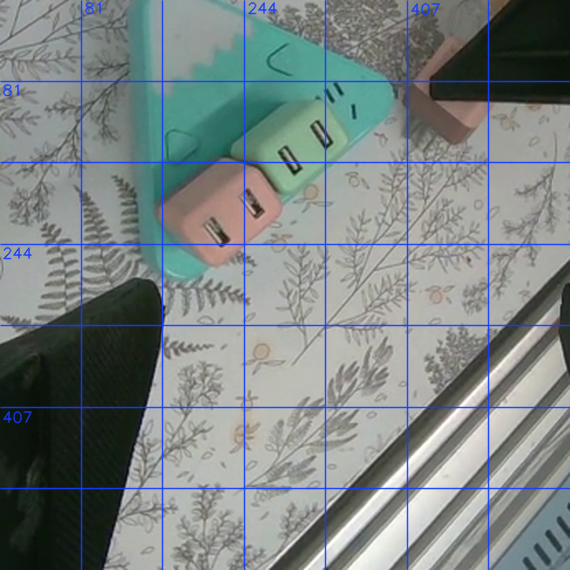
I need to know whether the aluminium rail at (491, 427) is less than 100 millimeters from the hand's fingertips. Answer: No.
